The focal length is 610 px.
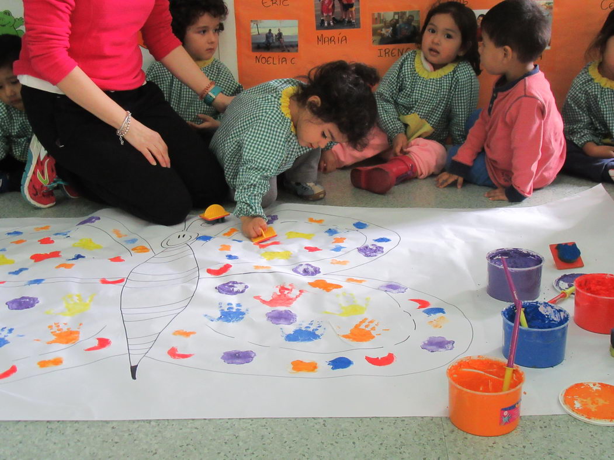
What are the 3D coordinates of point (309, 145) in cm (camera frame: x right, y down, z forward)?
(1, -21, 154)

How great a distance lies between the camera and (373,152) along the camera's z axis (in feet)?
6.76

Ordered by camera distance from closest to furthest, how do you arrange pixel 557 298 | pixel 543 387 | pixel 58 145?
pixel 543 387
pixel 557 298
pixel 58 145

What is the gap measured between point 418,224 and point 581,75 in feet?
2.95

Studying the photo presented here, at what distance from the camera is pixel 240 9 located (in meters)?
2.12

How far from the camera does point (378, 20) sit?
2.11 meters

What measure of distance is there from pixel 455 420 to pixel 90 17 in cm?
121

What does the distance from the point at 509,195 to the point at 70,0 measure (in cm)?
117

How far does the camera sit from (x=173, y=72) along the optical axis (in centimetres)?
177

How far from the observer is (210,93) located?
1798 millimetres

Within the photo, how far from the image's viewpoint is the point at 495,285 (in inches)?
43.1

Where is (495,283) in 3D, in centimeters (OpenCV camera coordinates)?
(34, 10, 110)

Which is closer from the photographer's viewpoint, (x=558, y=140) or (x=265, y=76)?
(x=558, y=140)

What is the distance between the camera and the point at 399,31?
2123 mm

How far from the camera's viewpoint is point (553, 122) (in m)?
1.66

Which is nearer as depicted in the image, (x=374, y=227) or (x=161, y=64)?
(x=374, y=227)

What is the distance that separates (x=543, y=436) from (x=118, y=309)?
732 millimetres

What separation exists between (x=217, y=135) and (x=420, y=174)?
630 mm

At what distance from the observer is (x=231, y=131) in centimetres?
162

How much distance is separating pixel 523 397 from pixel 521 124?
3.18ft

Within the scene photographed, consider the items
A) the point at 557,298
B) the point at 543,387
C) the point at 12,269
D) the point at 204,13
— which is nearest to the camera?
the point at 543,387

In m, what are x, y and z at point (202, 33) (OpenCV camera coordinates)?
(-0.34, -0.64, 1.99)

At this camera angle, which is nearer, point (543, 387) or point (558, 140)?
point (543, 387)
